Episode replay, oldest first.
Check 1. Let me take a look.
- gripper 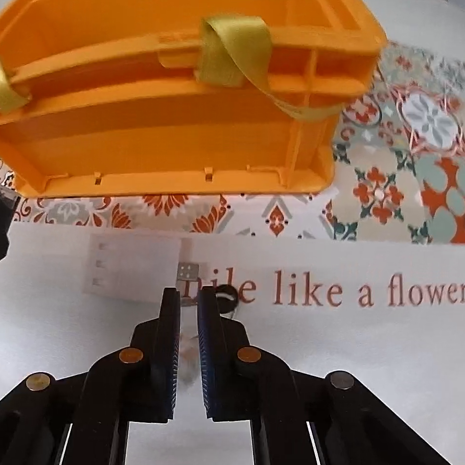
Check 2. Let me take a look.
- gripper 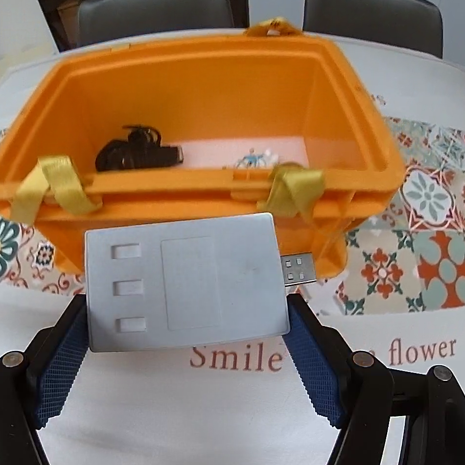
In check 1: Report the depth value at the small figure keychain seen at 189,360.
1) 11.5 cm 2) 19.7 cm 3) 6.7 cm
2
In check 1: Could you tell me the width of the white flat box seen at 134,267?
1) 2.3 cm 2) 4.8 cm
2
